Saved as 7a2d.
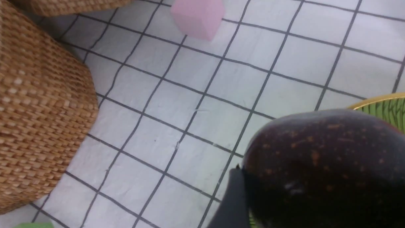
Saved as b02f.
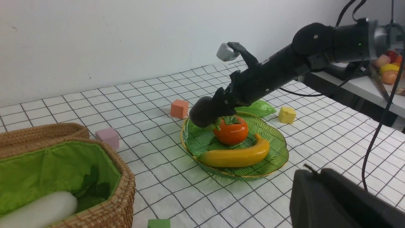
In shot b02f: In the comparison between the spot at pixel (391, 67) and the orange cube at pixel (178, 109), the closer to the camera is the orange cube at pixel (178, 109).
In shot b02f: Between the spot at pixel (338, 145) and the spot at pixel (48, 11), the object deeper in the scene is the spot at pixel (338, 145).
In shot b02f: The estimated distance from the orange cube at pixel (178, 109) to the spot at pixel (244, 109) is 186 mm.
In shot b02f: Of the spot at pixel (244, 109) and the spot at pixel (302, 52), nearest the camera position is the spot at pixel (302, 52).
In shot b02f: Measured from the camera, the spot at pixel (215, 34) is 1012 mm away.
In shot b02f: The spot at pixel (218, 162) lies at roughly 599 mm from the camera.
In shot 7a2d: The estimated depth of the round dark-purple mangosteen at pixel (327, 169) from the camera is 88 mm.
